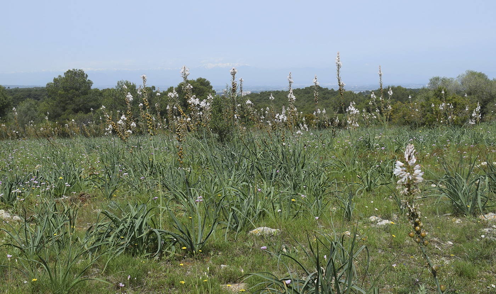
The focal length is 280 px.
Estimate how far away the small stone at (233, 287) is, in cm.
275.0
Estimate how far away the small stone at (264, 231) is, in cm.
363.5
